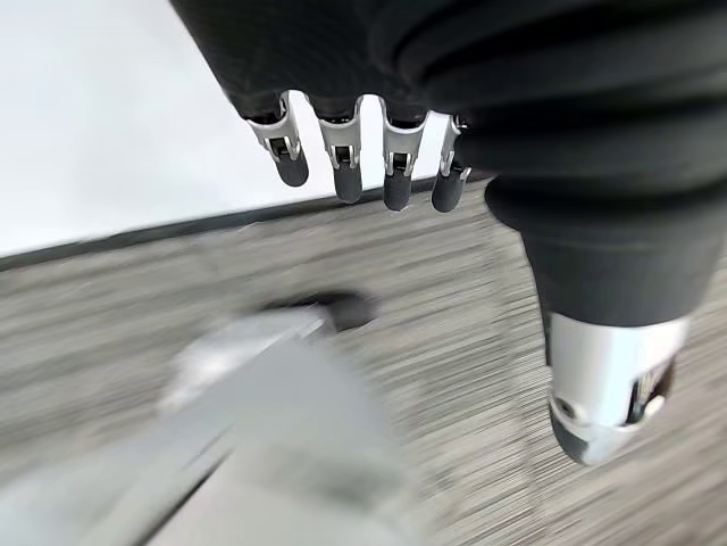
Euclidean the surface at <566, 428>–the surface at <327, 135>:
0.135 meters
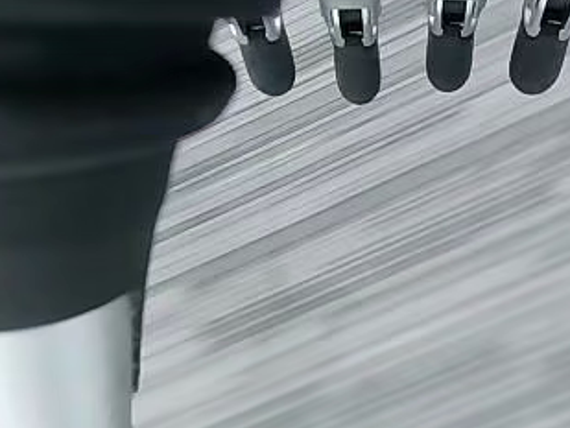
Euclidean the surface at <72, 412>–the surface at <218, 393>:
0.628 meters
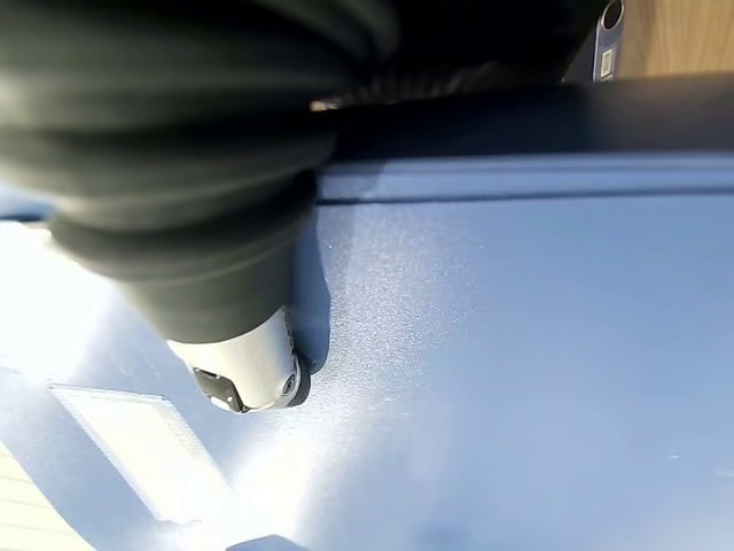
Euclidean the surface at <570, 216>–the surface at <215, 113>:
0.071 meters
